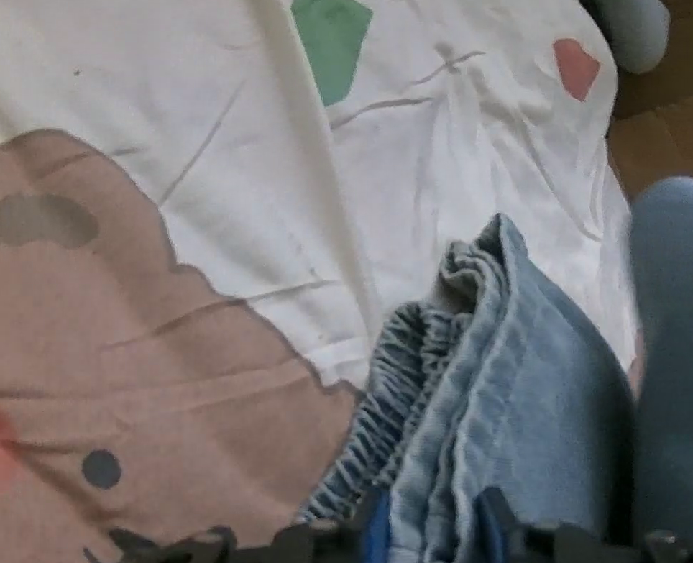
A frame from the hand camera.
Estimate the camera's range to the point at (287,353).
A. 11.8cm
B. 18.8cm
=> B. 18.8cm
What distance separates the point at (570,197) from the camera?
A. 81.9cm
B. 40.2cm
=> B. 40.2cm
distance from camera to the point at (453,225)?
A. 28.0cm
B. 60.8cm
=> A. 28.0cm
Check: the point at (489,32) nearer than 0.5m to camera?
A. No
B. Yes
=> B. Yes
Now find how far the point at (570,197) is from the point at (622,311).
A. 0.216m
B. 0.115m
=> B. 0.115m
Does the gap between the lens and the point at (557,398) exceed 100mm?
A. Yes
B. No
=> A. Yes
